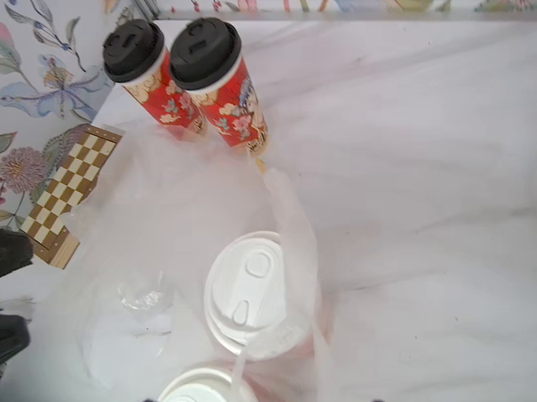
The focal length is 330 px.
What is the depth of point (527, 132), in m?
0.388
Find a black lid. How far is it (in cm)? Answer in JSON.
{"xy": [207, 45], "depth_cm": 35.8}
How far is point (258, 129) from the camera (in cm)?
46.2
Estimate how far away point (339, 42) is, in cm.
54.1
